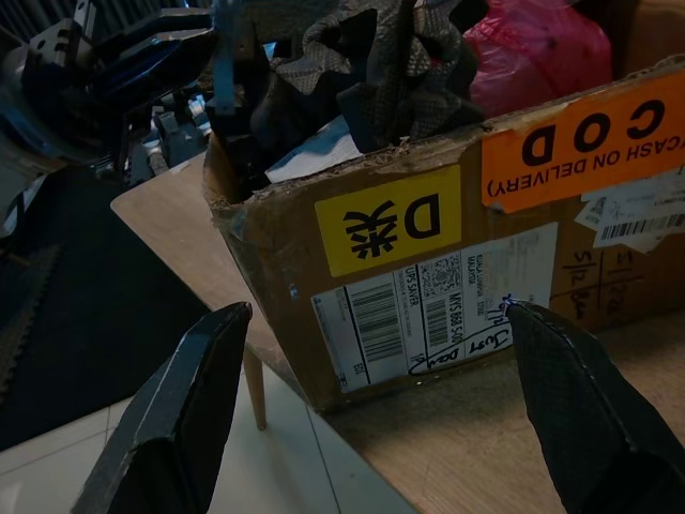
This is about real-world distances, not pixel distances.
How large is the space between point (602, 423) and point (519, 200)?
131 mm

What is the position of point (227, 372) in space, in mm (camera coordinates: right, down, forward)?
(-23, 24, 88)

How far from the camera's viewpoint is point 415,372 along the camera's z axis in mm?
250

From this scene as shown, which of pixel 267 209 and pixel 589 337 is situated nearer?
pixel 589 337

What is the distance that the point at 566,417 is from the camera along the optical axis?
3.12 inches

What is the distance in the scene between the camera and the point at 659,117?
0.173 meters

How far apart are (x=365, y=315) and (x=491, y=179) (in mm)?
84

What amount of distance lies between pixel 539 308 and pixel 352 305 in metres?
0.112

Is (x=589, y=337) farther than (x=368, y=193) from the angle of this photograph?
No

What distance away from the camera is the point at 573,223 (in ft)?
0.651

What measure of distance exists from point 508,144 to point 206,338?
0.138 m

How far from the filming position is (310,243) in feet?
0.590

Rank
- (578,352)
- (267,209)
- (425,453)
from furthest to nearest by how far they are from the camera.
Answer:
(425,453), (267,209), (578,352)

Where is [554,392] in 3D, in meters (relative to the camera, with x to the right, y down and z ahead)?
(0.041, 0.027, 0.083)

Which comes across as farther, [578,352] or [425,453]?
[425,453]

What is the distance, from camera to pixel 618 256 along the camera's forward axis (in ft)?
0.712

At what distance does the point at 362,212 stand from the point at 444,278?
0.057 m

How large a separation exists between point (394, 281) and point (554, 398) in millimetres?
118

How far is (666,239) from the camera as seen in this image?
21.6 centimetres

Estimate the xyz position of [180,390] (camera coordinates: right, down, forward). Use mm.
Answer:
(-27, 23, 72)

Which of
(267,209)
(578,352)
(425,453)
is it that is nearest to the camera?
(578,352)

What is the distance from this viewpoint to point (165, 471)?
0.212 feet

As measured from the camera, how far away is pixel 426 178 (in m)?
0.172
